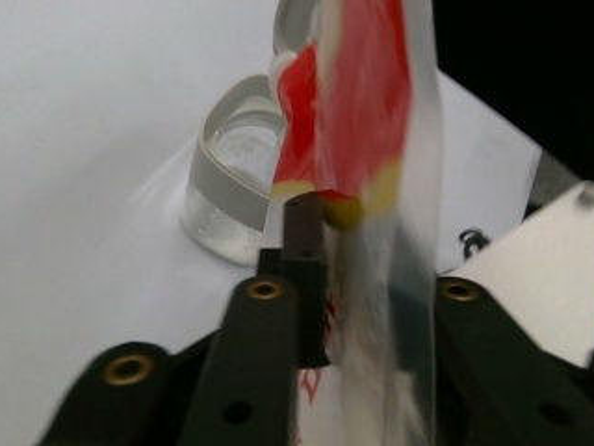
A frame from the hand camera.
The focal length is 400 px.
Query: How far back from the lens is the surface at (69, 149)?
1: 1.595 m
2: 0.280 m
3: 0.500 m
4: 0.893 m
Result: 2: 0.280 m
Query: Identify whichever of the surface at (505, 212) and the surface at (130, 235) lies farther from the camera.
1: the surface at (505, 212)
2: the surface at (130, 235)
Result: 1: the surface at (505, 212)
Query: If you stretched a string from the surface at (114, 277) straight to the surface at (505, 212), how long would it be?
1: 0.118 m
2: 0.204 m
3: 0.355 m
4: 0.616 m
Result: 3: 0.355 m
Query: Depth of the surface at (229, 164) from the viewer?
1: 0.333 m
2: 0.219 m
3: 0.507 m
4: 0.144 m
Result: 2: 0.219 m
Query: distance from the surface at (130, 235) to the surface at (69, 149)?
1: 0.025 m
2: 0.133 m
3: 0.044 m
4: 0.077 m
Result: 4: 0.077 m
